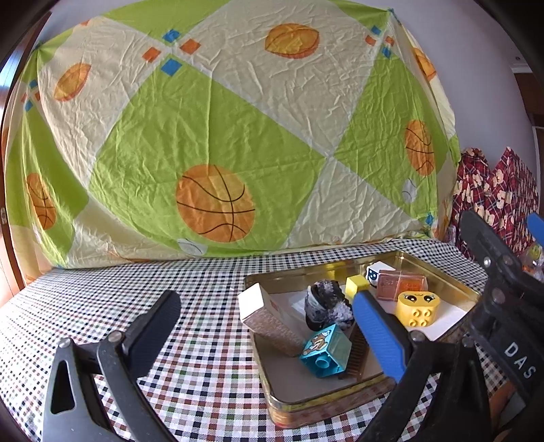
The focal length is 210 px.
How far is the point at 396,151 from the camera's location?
42.3cm

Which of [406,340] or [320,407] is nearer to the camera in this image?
[406,340]

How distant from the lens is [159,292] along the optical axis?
12.91 inches

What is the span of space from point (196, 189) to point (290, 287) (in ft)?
0.822

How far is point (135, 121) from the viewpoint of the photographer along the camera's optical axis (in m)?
0.316

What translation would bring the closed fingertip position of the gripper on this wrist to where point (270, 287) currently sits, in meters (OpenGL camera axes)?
(0.007, -0.043, -0.156)

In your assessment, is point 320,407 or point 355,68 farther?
point 355,68

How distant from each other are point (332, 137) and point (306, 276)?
29.5cm

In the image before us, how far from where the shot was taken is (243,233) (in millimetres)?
422

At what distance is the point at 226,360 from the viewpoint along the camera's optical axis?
7.66 inches

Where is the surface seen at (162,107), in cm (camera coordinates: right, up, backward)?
(-20.4, 24.8, -32.1)

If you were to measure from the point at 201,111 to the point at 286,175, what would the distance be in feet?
0.700

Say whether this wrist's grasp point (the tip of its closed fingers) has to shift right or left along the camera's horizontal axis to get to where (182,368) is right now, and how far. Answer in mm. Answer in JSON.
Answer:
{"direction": "left", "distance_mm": 89}

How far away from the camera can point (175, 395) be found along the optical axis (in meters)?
0.140

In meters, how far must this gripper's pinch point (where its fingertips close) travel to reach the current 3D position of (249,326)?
0.062

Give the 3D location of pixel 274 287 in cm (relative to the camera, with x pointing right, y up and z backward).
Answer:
(1.3, -7.8, -28.8)

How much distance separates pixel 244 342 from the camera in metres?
0.222

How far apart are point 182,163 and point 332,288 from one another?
33.6cm

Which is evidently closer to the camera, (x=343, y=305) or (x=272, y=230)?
(x=343, y=305)

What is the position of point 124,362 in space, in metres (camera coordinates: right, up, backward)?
(-0.051, -0.047, -0.051)

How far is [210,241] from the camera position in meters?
0.422

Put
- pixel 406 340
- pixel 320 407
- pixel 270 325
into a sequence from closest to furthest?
pixel 406 340
pixel 320 407
pixel 270 325

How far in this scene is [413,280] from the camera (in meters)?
0.233

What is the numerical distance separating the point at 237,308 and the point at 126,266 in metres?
0.324

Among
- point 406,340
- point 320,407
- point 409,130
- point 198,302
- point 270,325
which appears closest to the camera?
point 406,340

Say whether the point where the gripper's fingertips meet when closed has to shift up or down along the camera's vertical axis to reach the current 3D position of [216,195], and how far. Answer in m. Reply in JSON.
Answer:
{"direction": "up", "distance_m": 0.106}

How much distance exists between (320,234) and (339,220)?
0.054 metres
